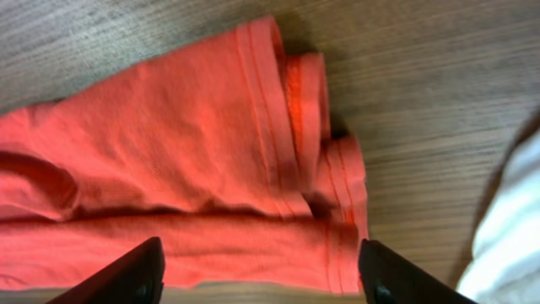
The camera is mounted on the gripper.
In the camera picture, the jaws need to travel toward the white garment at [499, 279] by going down.
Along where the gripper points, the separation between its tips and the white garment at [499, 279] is 0.046 meters.
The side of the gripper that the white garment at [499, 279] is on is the right.
